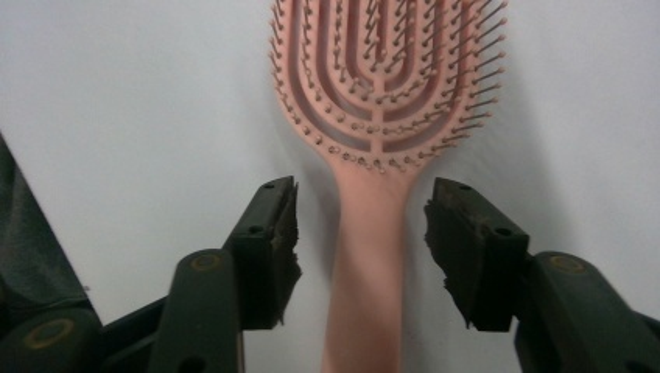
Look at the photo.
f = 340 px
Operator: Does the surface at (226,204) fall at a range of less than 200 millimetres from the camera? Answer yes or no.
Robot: Yes.
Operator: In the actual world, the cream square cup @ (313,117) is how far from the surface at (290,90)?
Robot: I don't see the cream square cup anywhere in the frame.
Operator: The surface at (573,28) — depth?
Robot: Around 121 millimetres.
